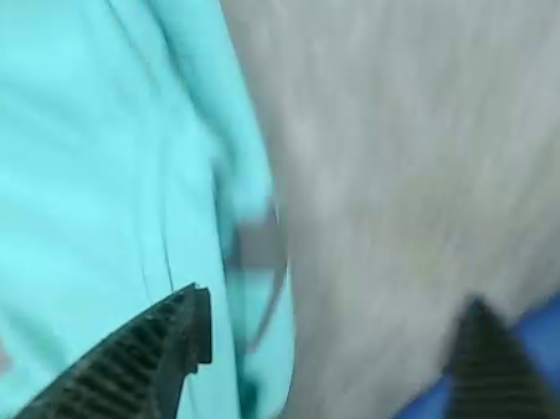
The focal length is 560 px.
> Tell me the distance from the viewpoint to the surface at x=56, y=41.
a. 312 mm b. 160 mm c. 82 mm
b. 160 mm
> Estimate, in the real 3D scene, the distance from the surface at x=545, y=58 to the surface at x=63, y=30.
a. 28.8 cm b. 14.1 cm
b. 14.1 cm
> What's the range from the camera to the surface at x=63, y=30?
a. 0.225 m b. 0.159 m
b. 0.159 m
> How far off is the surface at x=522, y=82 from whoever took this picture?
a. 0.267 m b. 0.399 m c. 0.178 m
c. 0.178 m
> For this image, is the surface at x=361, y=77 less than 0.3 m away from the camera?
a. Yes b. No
a. Yes
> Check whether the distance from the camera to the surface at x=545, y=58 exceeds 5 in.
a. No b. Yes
b. Yes
